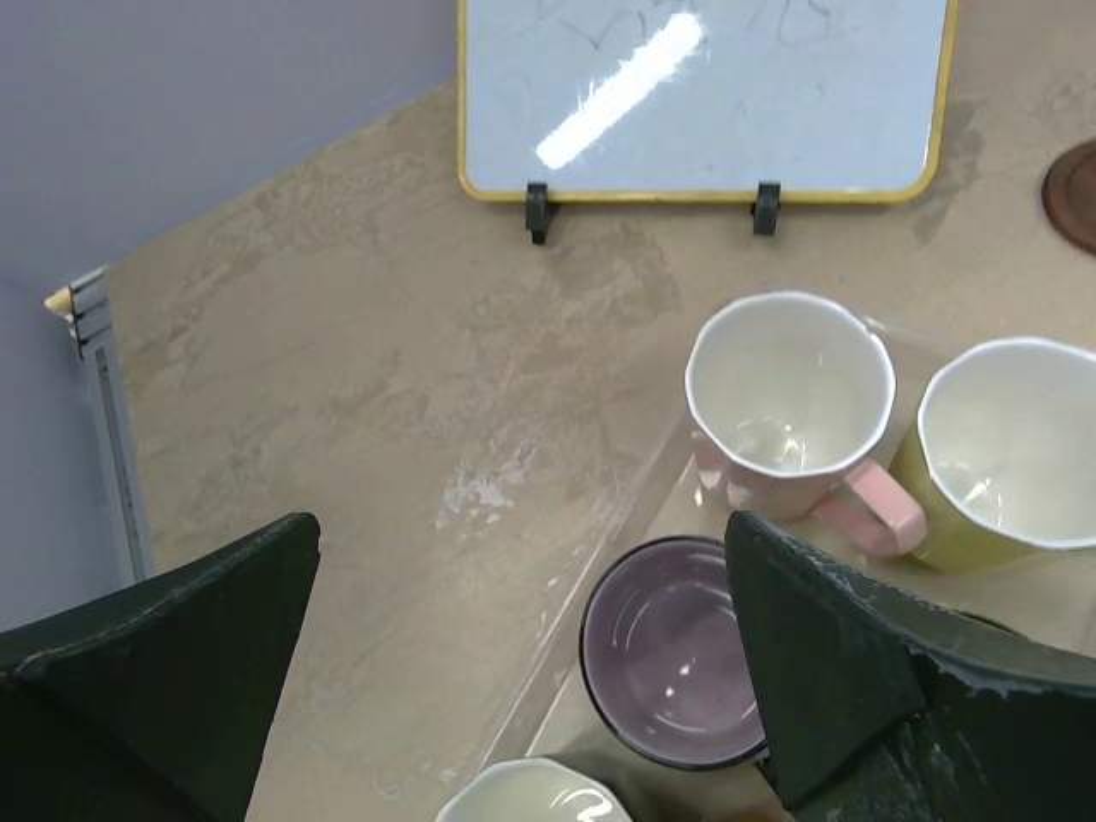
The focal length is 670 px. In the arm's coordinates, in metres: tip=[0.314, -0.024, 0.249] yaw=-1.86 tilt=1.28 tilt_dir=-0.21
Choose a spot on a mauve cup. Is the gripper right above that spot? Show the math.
Mauve cup: pixel (660, 643)
Spot straight below the gripper: (623, 626)
Error right in the picture ≈ 0.013 m
Error up in the picture ≈ -0.005 m
Picture right, in the arm's axes = (cos(yaw), sin(yaw)) = (cos(-1.86), sin(-1.86)) = (-0.285, -0.958)
Picture up, in the arm's axes = (-sin(yaw), cos(yaw)) = (0.958, -0.285)
Move = error right × picture right + error up × picture up = 0.013 × (-0.285, -0.958) + (-0.005) × (0.958, -0.285) = (-0.008, -0.011) m
New position = tip + move = (0.314, -0.024) + (-0.008, -0.011) = (0.306, -0.035) m
Distance to move = √((-0.008)² + (-0.011)²) = 0.014 m
Lined up (within 0.02 m)? 0.014 < 0.02, so yes
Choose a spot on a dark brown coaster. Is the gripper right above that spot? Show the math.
Dark brown coaster: pixel (1067, 170)
Spot straight below the gripper: (623, 626)
Error right in the picture ≈ 0.270 m
Error up in the picture ≈ 0.261 m
Picture right, in the arm's axes = (cos(yaw), sin(yaw)) = (cos(-1.86), sin(-1.86)) = (-0.285, -0.958)
Picture up, in the arm's axes = (-sin(yaw), cos(yaw)) = (0.958, -0.285)
Move = error right × picture right + error up × picture up = 0.270 × (-0.285, -0.958) + 0.261 × (0.958, -0.285) = (0.173, -0.333) m
New position = tip + move = (0.314, -0.024) + (0.173, -0.333) = (0.487, -0.357) m
Distance to move = √(0.173² + (-0.333)²) = 0.375 m
Lined up (within 0.02 m)? 0.375 ≥ 0.02, so no
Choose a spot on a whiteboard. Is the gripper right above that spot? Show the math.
Whiteboard: pixel (591, 98)
Spot straight below the gripper: (623, 626)
Error right in the picture ≈ -0.006 m
Error up in the picture ≈ 0.327 m
Picture right, in the arm's axes = (cos(yaw), sin(yaw)) = (cos(-1.86), sin(-1.86)) = (-0.285, -0.958)
Picture up, in the arm's axes = (-sin(yaw), cos(yaw)) = (0.958, -0.285)
Move = error right × picture right + error up × picture up = -0.006 × (-0.285, -0.958) + 0.327 × (0.958, -0.285) = (0.315, -0.087) m
New position = tip + move = (0.314, -0.024) + (0.315, -0.087) = (0.629, -0.111) m
Distance to move = √(0.315² + (-0.087)²) = 0.327 m
Lined up (within 0.02 m)? 0.327 ≥ 0.02, so no
